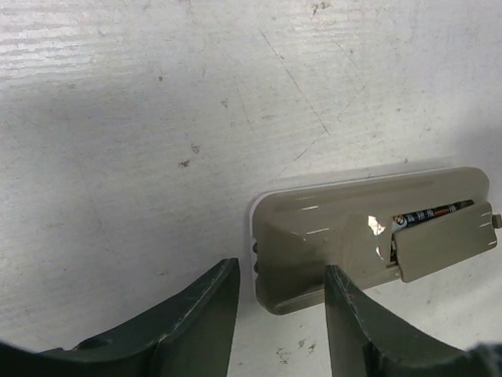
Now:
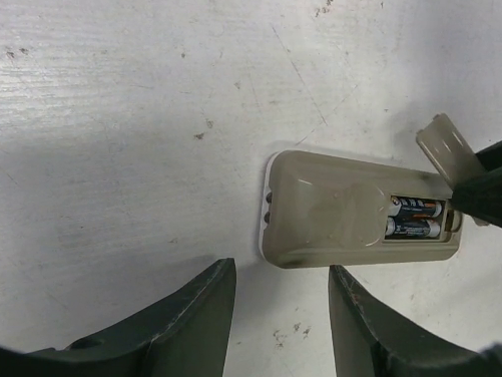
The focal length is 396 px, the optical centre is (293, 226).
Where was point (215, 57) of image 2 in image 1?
[198, 76]
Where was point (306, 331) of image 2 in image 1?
[311, 346]
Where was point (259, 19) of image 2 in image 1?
[245, 26]
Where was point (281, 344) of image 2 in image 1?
[285, 361]
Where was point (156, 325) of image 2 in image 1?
on the gripper
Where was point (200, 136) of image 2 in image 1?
[186, 163]
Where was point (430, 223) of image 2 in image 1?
moved
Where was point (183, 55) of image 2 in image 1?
[161, 78]
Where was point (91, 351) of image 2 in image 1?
on the gripper
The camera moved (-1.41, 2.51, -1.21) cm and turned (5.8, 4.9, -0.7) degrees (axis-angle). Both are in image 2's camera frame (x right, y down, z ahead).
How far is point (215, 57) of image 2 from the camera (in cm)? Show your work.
Same point in image 1: (198, 76)
Lens distortion: small
Without the rotation = (198, 76) rotated by (-5.8, -4.9, 0.7) degrees = (167, 116)
Shift in y = 116 − 57 = 59 px
Pixels from centre = 116 − 226 = -110 px
Depth = (focal length × move down − pixels from centre × move ahead) / shift = (396 × 2.51 − (-110) × (-1.21)) / 59 = (993.96 − 133.1) / 59 = 860.86 / 59 = 14.6 cm
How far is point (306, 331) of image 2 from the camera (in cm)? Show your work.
Same point in image 1: (311, 346)
Lens distortion: small
Without the rotation = (311, 346) rotated by (-5.8, -4.9, 0.7) degrees = (275, 391)
Shift in y = 391 − 331 = 60 px
Pixels from centre = 391 − 226 = 165 px
Depth = (focal length × move down − pixels from centre × move ahead) / shift = (396 × 2.51 − 165 × (-1.21)) / 60 = (993.96 − (-199.65)) / 60 = 1193.61 / 60 = 19.9 cm
